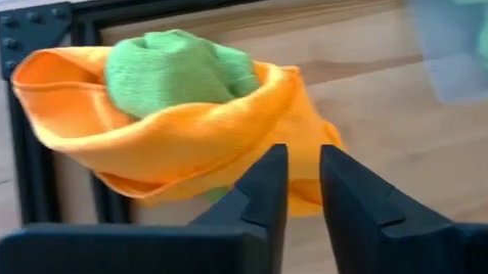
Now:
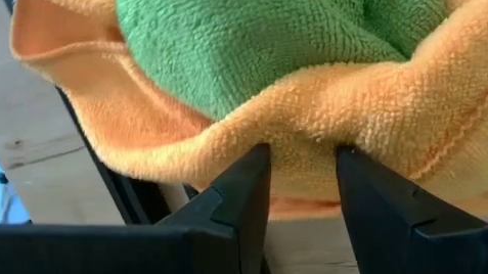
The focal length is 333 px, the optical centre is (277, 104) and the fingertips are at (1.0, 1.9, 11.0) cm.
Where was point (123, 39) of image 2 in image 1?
[102, 81]
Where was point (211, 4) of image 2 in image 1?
[166, 63]
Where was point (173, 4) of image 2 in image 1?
[147, 61]
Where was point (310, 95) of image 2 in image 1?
[202, 109]
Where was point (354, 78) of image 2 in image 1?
[222, 105]
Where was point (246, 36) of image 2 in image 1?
[179, 78]
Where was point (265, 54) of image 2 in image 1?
[184, 90]
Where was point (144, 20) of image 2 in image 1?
[125, 69]
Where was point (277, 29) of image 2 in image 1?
[193, 79]
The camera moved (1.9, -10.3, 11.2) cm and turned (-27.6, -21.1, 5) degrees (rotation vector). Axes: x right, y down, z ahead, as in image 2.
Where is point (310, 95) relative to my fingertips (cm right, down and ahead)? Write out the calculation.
Match in image 1: (202, 109)
Lens distortion: small
Corrected for the turn = (202, 109) rotated by (27.6, 21.1, -5) degrees = (320, -62)
Shift in y = -62 - 95 = -157 px
Pixels from centre = -62 - 104 = -166 px
Depth = (focal length × move down - pixels from centre × move ahead) / shift = (333 × (-10.3) - (-166) × 11.2) / (-157) = (-3429.9 - (-1859.2)) / (-157) = -1570.7 / (-157) = 10.0 cm
Right of the camera = (x - centre x) × depth / focal length = (310 - 277) × 10.0 / 333 = 1.0 cm
Down from the camera = (y - centre y) × depth / focal length = (95 - 104) × 10.0 / 333 = -0.3 cm
Offset = (right, down, depth) - fingertips = (1.0, -0.3, 10.0) - (1.0, 1.9, 11.0) = (0.0, -2.2, -1.0) cm
Between the fingers? no
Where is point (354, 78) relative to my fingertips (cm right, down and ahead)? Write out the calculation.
Match in image 1: (222, 105)
Lens distortion: small
Corrected for the turn = (222, 105) rotated by (27.6, 21.1, -5) degrees = (342, -72)
Shift in y = -72 - 78 = -150 px
Pixels from centre = -72 - 104 = -176 px
Depth = (focal length × move down - pixels from centre × move ahead) / shift = (333 × (-10.3) - (-176) × 11.2) / (-150) = (-3429.9 - (-1971.2)) / (-150) = -1458.7 / (-150) = 9.7 cm
Right of the camera = (x - centre x) × depth / focal length = (354 - 277) × 9.7 / 333 = 2.2 cm
Down from the camera = (y - centre y) × depth / focal length = (78 - 104) × 9.7 / 333 = -0.8 cm
Offset = (right, down, depth) - fingertips = (2.2, -0.8, 9.7) - (1.0, 1.9, 11.0) = (1.2, -2.7, -1.3) cm
Between the fingers? no
